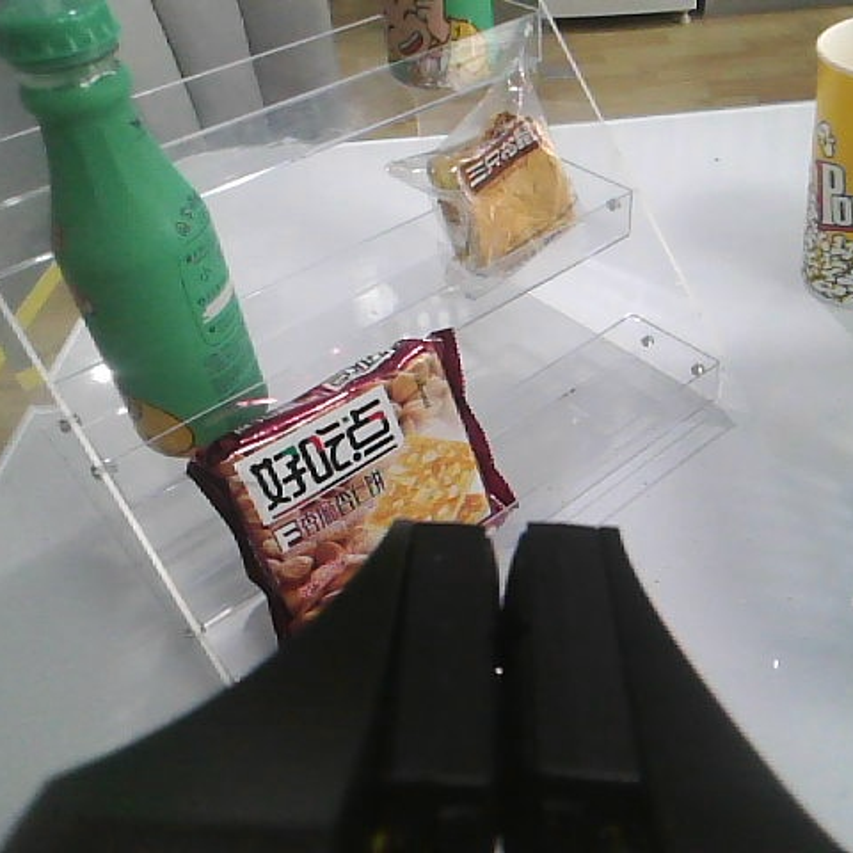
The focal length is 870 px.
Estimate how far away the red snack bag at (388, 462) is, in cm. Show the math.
Real span ≈ 13.3 cm
Edge pixels: (240, 545), (471, 416)
Span in the image = √((471 - 240)² + (545 - 416)²) = 265 px
Depth = focal length · real span / span in the image = 870 · 13.3 / 265 = 43.7 cm
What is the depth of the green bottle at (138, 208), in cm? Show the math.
Real span ≈ 5.9 cm
Edge pixels: (54, 248), (189, 184)
Span in the image = √((189 - 54)² + (248 - 184)²) = 149 px
Depth = focal length · real span / span in the image = 870 · 5.9 / 149 = 34.4 cm
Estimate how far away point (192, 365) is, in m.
0.40
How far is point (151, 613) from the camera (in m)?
0.48
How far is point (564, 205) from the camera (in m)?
0.53
